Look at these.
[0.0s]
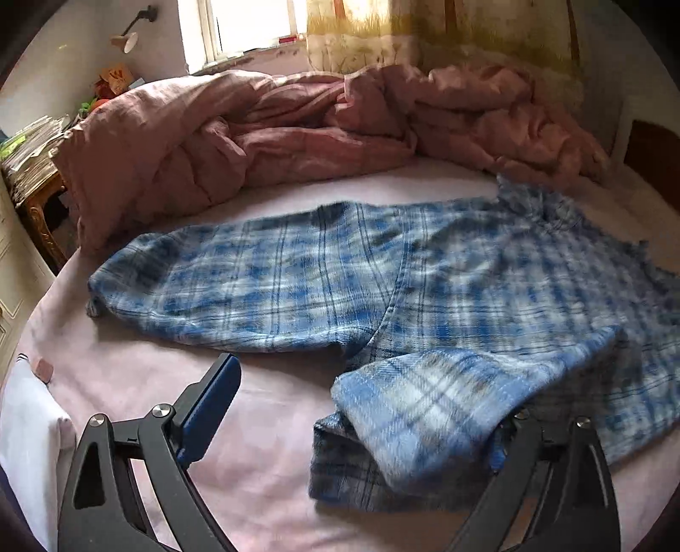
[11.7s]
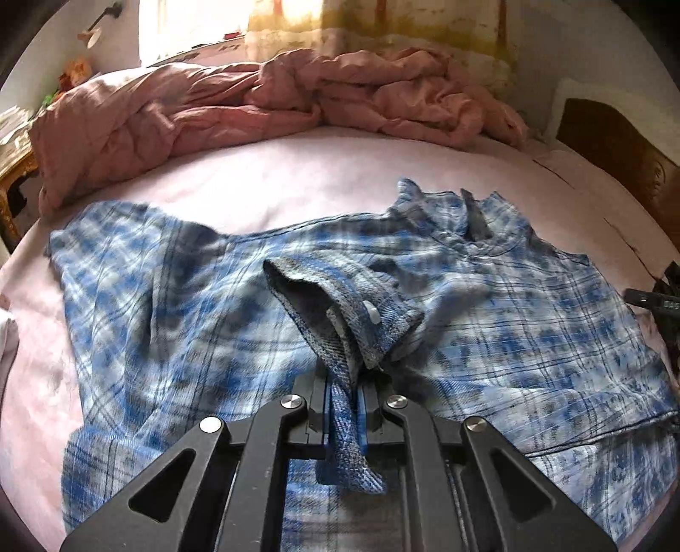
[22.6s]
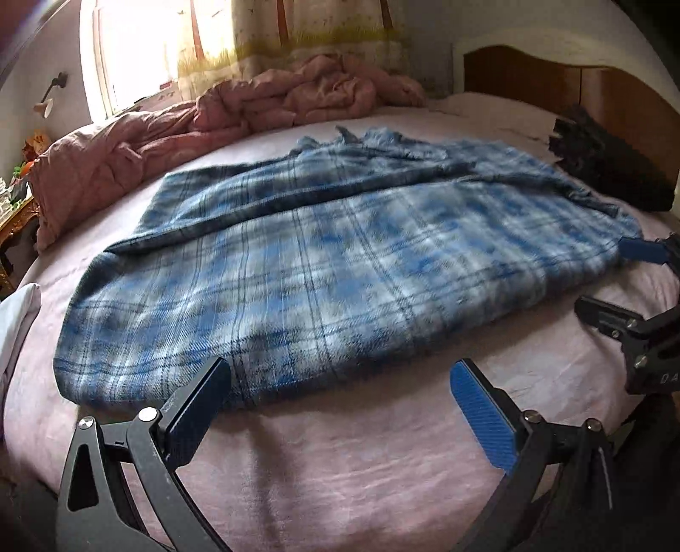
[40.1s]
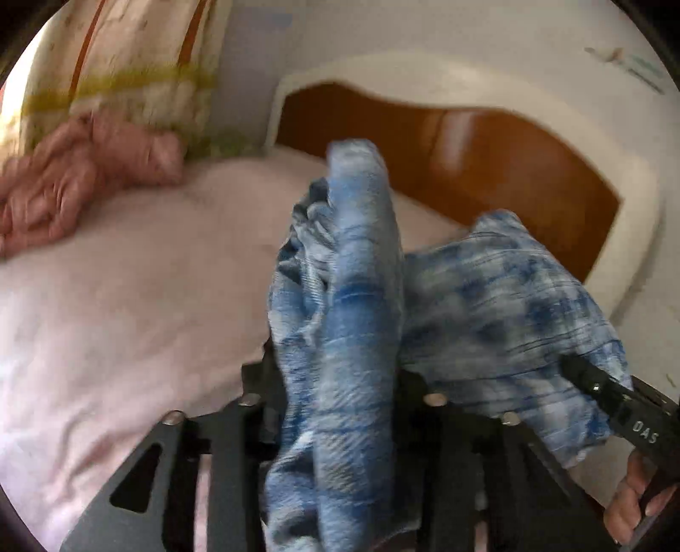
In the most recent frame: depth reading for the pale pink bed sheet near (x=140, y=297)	27.6 cm
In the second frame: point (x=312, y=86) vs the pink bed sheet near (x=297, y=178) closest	the pink bed sheet near (x=297, y=178)
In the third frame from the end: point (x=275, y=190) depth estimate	33.1 cm
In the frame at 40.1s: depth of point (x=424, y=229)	48.3 cm
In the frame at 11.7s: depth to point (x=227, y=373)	15.1 cm
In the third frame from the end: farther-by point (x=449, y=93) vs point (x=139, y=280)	35.7 cm
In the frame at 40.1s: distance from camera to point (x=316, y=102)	82.5 cm
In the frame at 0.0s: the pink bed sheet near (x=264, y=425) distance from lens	17.2 cm
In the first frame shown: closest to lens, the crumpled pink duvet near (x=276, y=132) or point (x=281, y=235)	point (x=281, y=235)
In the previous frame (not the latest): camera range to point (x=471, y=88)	103.4 cm
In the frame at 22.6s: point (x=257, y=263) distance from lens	17.8 cm
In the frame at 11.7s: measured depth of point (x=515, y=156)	57.3 cm
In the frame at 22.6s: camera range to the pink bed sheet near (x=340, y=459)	9.3 cm
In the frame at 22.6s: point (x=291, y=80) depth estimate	65.5 cm
